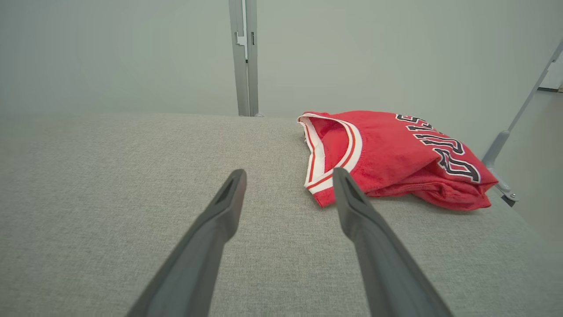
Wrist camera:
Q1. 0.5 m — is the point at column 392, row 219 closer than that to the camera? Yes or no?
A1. yes

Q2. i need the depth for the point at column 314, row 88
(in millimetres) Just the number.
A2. 743

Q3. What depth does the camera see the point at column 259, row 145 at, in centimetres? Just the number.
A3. 35.2

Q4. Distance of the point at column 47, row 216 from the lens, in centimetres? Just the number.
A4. 22.3

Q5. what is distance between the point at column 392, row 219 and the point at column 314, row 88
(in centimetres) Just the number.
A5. 58.6

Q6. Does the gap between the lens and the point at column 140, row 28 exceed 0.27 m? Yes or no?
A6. yes

